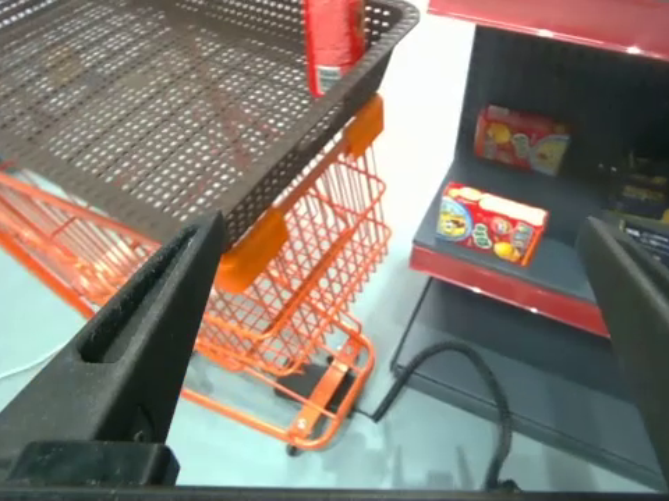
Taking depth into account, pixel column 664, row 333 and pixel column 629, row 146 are 0.763 m apart.
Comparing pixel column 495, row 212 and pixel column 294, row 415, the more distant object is pixel column 294, row 415.
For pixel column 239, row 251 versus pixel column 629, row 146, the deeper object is pixel column 629, row 146.
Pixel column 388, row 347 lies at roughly 1.070 m from the camera.
